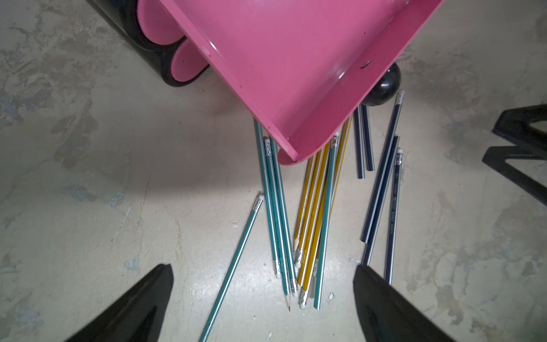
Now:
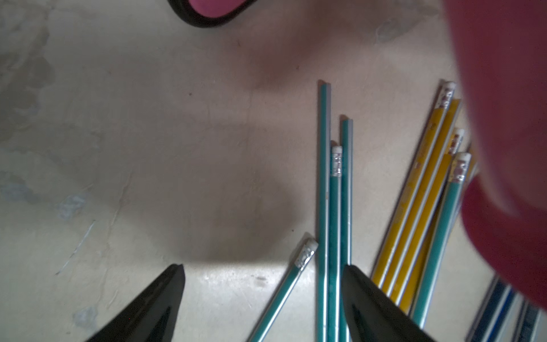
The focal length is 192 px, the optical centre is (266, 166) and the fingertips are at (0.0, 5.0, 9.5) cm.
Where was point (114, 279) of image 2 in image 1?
[147, 237]
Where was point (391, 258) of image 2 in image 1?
[307, 197]
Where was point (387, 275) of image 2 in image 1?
[306, 207]
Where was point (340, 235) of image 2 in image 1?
[275, 188]
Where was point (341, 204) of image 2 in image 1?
[273, 171]
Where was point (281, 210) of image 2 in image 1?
[241, 181]
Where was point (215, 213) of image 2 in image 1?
[202, 189]
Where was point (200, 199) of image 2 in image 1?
[193, 181]
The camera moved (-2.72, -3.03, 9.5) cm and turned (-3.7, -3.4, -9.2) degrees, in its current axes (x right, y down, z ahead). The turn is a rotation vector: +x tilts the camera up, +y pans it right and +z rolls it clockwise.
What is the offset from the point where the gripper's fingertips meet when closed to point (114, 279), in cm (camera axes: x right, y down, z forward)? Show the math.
Match in image 1: (147, 237)
Lens distortion: small
Corrected for the turn = (147, 237) rotated by (3.7, 3.4, 9.2) degrees = (156, 203)
Parallax in y = 203 − 279 = -76 px
Pixels from centre = 203 − 166 = 37 px
Depth = (focal length × move down − pixels from centre × move ahead) ÷ parallax = (192 × (-3.03) − 37 × 9.5) ÷ (-76) = (-581.76 − 351.5) ÷ (-76) = -933.26 ÷ (-76) = 12.3 cm
Right of the camera ≈ -9.8 cm
Down from the camera ≈ 6.8 cm
Offset = (right, down, depth) − fingertips = (-9.8, 6.8, 12.3) − (0.0, 5.0, 9.5) = (-9.8, 1.8, 2.8) cm
Would closing now pinch that exact spot? no
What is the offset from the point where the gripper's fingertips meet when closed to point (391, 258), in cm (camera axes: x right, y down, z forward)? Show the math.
Match in image 1: (307, 197)
Lens distortion: small
Corrected for the turn = (307, 197) rotated by (3.7, 3.4, 9.2) degrees = (314, 192)
Parallax in x = 314 − 391 = -77 px
Pixels from centre = 314 − 266 = 48 px
Depth = (focal length × move right − pixels from centre × move ahead) ÷ parallax = (192 × (-2.72) − 48 × 9.5) ÷ (-77) = (-522.24 − 456) ÷ (-77) = -978.24 ÷ (-77) = 12.7 cm
Right of the camera ≈ 8.3 cm
Down from the camera ≈ 5.7 cm
Offset = (right, down, depth) − fingertips = (8.3, 5.7, 12.7) − (0.0, 5.0, 9.5) = (8.3, 0.7, 3.2) cm
Would closing now pinch that exact spot? no
